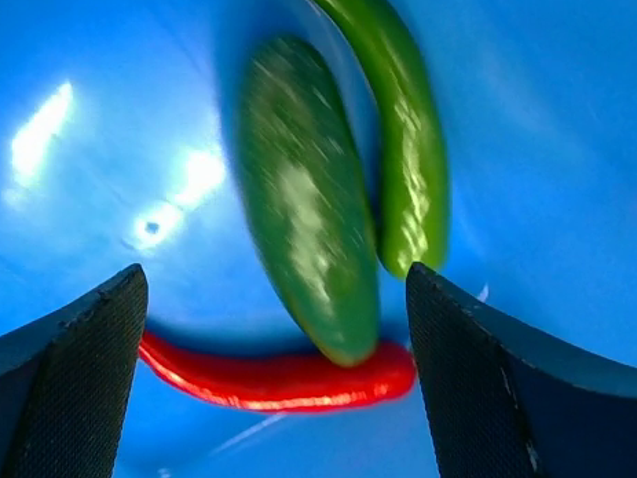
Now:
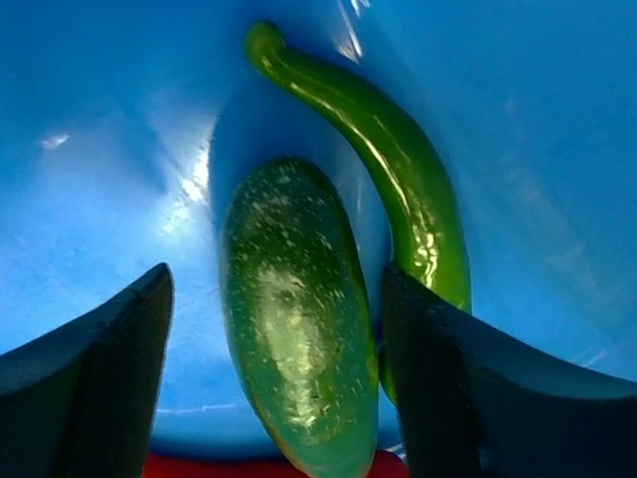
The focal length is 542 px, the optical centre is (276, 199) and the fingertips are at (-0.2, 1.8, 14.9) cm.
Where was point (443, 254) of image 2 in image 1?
[423, 130]
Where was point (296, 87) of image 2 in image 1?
out of view
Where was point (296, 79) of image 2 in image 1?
out of view
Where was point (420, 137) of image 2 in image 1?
[396, 20]
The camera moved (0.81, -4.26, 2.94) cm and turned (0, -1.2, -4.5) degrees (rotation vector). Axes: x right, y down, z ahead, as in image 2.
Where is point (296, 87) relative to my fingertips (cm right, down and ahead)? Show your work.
In image 1: out of view, so can't triangulate
Estimated depth ≈ 14.1 cm
Right of the camera = (x - centre x) × depth / focal length = (296 - 276) × 14.1 / 542 = 0.5 cm
Down from the camera = (y - centre y) × depth / focal length = (87 - 199) × 14.1 / 542 = -2.9 cm
Offset = (right, down, depth) - fingertips = (0.5, -2.9, 14.1) - (-0.2, 1.8, 14.9) = (0.7, -4.7, -0.8) cm
Between the fingers? no
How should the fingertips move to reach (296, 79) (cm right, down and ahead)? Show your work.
In image 1: out of view, so can't triangulate
Estimated depth ≈ 14.0 cm
Right of the camera = (x - centre x) × depth / focal length = (296 - 276) × 14.0 / 542 = 0.5 cm
Down from the camera = (y - centre y) × depth / focal length = (79 - 199) × 14.0 / 542 = -3.1 cm
Offset = (right, down, depth) - fingertips = (0.5, -3.1, 14.0) - (-0.2, 1.8, 14.9) = (0.7, -4.9, -0.9) cm
Between the fingers? no
